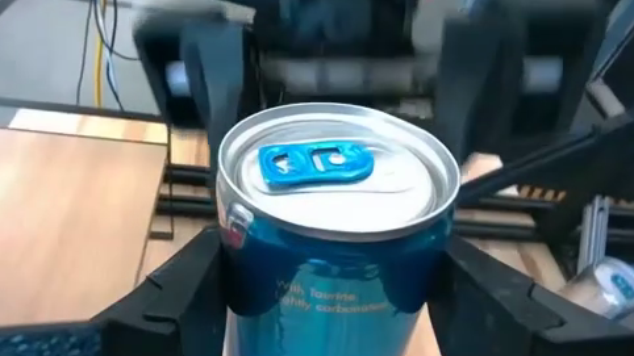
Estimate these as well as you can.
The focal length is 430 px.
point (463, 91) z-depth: 0.136 meters
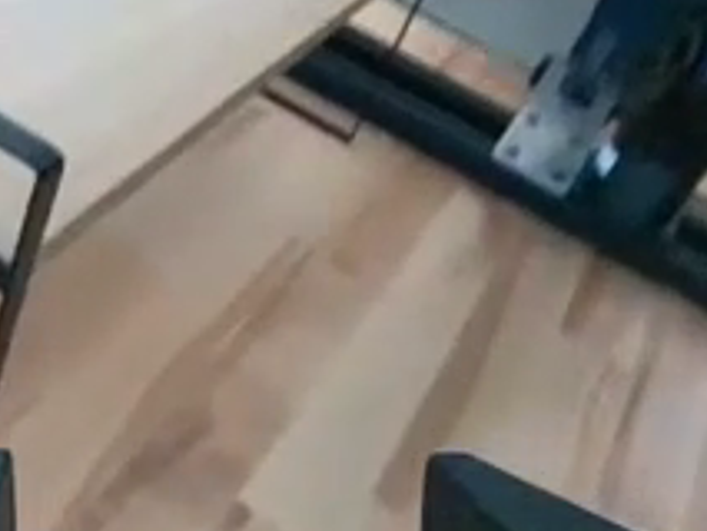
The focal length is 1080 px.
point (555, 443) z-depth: 0.541 meters
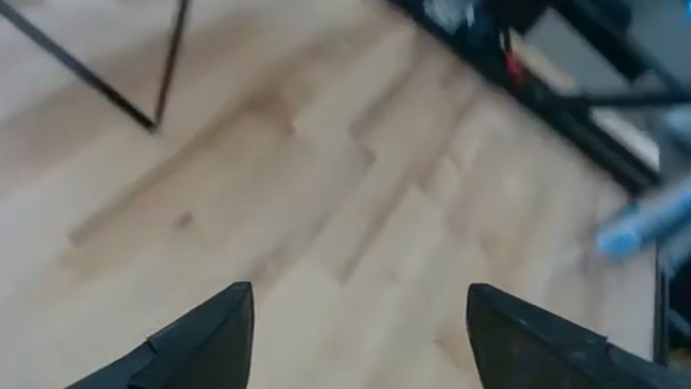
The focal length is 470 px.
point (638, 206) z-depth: 0.539 meters
